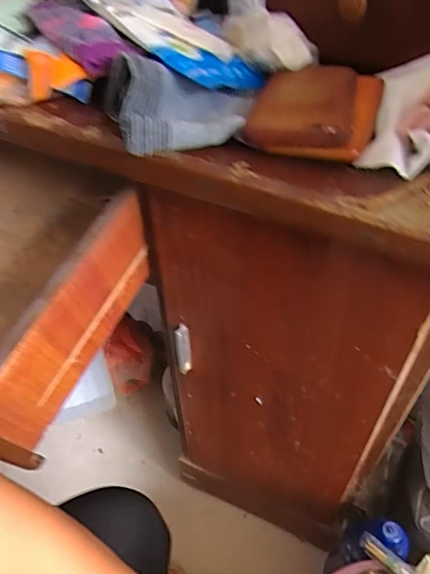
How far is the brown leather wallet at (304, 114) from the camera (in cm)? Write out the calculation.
Opposite edges: (247, 114), (378, 114)
True size ~ 10.3 cm
Size in the image = 378 - 247 = 131 px
Focal length ~ 420 px
Depth = focal length * true size / size in the image = 420 * 10.3 / 131 = 33.0 cm
